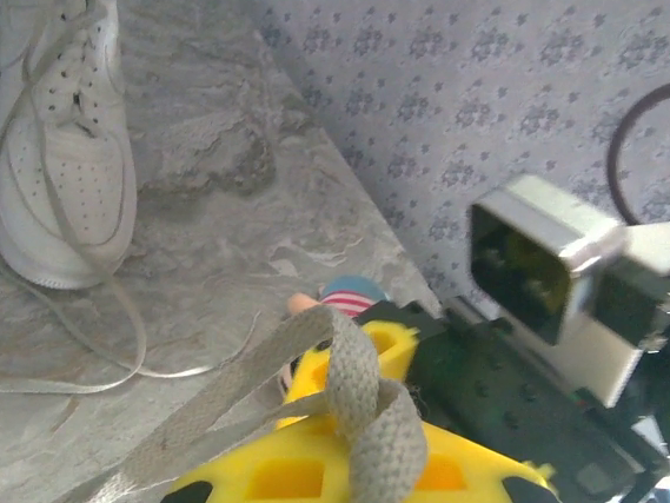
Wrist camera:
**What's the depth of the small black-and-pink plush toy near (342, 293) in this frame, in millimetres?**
About 434 millimetres.

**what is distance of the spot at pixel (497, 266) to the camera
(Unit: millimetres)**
About 151 millimetres.

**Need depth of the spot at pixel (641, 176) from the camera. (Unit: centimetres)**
About 55.8 centimetres.

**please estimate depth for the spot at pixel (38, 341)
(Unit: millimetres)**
About 291 millimetres.

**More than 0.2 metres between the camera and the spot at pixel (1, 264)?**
Yes.

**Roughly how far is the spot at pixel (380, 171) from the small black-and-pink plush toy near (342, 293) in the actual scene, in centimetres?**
About 34.0 centimetres.

